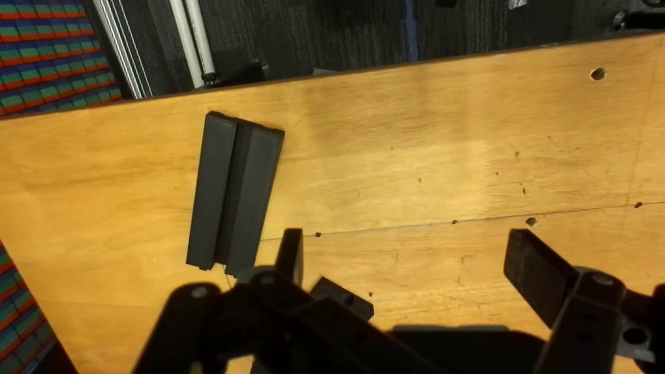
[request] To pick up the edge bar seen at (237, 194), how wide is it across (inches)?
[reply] 2.5 in.
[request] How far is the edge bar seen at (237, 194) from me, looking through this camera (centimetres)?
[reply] 33.6 cm.
